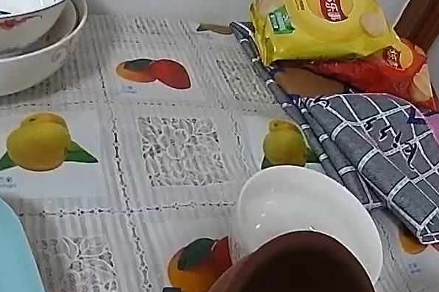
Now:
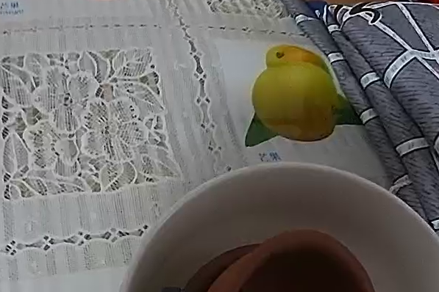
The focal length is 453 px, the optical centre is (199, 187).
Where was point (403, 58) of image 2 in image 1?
[341, 125]
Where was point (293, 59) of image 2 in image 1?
[282, 128]
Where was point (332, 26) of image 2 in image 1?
[303, 109]
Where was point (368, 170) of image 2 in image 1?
hidden
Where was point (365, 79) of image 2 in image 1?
[321, 137]
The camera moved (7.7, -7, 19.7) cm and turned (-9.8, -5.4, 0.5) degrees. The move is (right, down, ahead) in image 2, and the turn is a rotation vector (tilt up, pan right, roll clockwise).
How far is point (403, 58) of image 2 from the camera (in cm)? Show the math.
Match in image 1: (341, 125)
Lens distortion: too large to triangulate
Depth ≈ 20.9 cm
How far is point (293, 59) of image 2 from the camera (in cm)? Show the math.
Match in image 1: (282, 128)
Lens distortion: too large to triangulate
Depth ≈ 24.6 cm
